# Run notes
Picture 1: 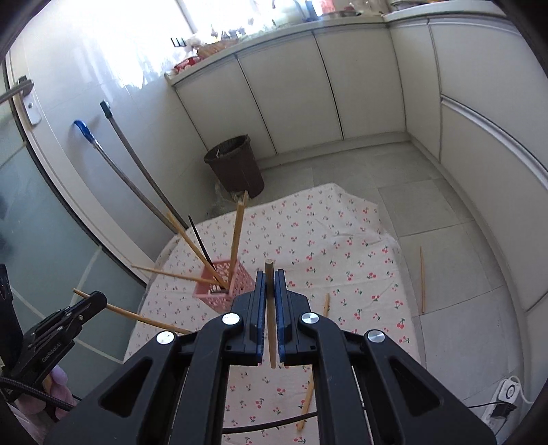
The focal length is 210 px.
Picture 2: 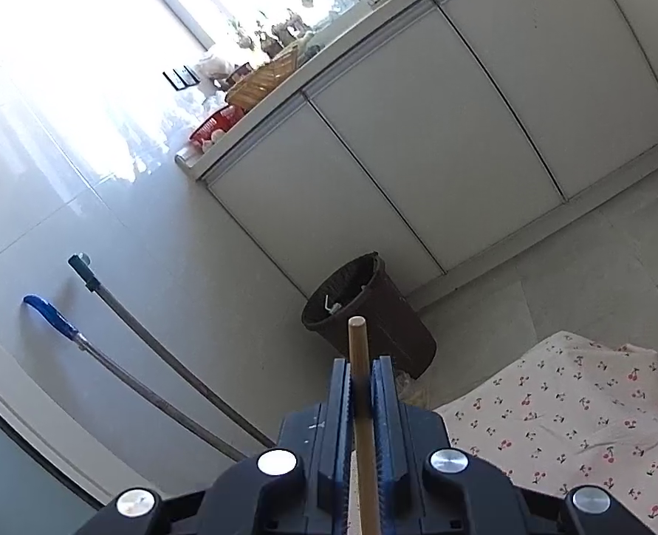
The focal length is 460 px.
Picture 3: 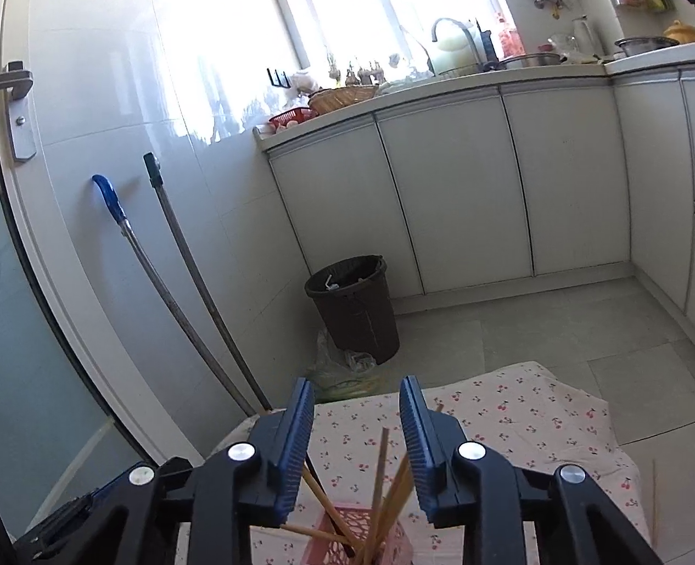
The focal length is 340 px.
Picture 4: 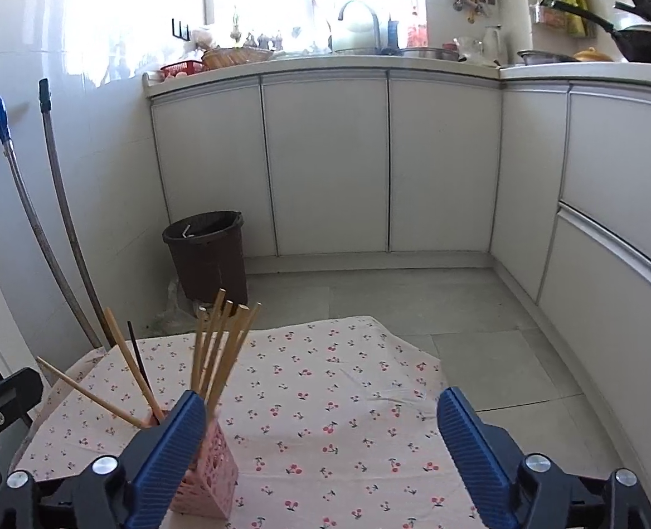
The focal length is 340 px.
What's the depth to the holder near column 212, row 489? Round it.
The depth is 10 inches.
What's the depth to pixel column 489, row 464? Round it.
Pixel column 489, row 464 sits about 3 inches away.
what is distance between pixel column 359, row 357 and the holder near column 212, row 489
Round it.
About 11 inches.
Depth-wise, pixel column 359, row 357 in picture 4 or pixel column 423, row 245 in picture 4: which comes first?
Closer: pixel column 359, row 357 in picture 4
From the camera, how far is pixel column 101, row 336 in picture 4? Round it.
28 inches, roughly.
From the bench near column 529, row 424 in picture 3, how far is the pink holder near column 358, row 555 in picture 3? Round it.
~11 inches
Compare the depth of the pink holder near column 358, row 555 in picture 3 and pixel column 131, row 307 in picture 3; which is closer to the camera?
The pink holder near column 358, row 555 in picture 3 is nearer.
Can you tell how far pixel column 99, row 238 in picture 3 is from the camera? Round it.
The depth is 20 inches.
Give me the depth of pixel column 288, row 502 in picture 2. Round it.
Roughly 3 inches from the viewpoint.
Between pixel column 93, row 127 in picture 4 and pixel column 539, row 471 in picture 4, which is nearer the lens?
I'd say pixel column 539, row 471 in picture 4.
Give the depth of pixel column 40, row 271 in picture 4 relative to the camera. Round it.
About 21 inches from the camera.
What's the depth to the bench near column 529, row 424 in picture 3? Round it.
Its depth is about 15 inches.
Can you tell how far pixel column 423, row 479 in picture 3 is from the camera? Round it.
It's roughly 3 inches from the lens.
